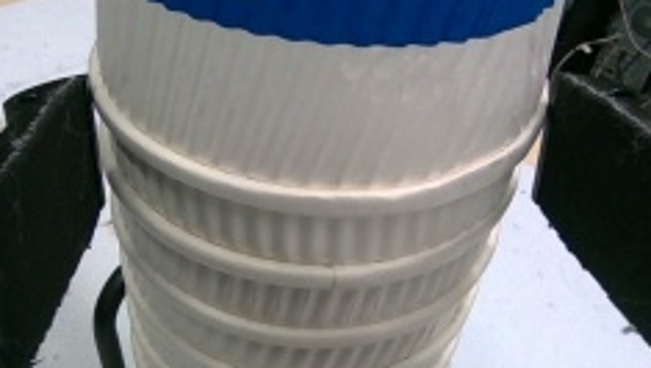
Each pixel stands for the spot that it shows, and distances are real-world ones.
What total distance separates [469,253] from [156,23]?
5.4 centimetres

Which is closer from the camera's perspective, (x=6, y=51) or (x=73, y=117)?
(x=73, y=117)

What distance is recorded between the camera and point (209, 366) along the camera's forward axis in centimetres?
9.7

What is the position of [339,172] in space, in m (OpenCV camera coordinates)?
(0.001, -0.001, 0.070)

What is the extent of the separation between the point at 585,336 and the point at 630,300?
252mm

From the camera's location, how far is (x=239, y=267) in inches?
3.07

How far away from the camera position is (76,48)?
475mm

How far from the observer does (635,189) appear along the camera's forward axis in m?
0.09

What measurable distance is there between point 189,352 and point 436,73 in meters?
0.06

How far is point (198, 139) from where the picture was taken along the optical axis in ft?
0.23

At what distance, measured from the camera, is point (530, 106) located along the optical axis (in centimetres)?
8.0

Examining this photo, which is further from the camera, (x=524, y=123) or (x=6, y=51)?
(x=6, y=51)

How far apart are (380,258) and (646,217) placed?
0.04m

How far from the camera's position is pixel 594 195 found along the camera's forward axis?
0.321ft

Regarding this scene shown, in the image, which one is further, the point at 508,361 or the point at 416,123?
the point at 508,361

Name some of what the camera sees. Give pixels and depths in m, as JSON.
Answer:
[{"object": "holder", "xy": [114, 363], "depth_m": 0.171}]

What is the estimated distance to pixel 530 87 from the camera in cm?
7.7

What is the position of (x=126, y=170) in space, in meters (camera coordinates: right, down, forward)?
(-0.027, -0.002, 0.080)
